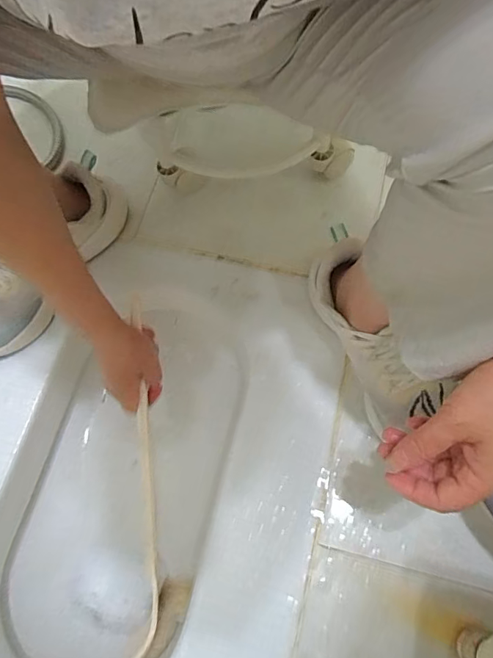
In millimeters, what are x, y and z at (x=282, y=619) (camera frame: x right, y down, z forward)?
(34, 279, 453)

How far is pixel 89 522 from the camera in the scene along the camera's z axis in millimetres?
623

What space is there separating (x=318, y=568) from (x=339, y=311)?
258 mm

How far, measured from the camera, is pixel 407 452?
309mm

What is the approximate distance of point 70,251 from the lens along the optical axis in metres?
0.398

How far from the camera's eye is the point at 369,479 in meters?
0.497

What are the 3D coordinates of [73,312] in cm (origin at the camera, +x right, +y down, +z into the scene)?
(-15.1, -1.4, 41.1)

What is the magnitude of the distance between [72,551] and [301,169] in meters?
0.591

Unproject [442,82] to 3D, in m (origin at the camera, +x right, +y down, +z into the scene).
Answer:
(0.077, -0.097, 0.183)

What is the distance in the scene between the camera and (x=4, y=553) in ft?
1.712

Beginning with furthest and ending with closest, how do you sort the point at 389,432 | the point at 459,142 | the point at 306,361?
the point at 306,361 > the point at 389,432 > the point at 459,142

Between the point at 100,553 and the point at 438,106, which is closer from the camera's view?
the point at 438,106

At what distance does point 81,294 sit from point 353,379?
30.3 centimetres

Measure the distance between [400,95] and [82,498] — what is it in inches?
23.46

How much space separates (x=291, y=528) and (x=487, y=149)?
0.413 m

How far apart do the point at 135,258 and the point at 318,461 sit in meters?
0.343

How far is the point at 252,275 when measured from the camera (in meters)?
0.587

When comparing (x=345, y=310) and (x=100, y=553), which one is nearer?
(x=345, y=310)

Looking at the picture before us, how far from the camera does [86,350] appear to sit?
0.619 m

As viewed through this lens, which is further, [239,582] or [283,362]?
[283,362]

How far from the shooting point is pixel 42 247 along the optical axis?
37.1 cm

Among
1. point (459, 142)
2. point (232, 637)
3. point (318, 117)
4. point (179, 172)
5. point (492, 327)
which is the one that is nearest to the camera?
point (459, 142)

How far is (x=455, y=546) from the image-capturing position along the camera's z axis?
460 mm
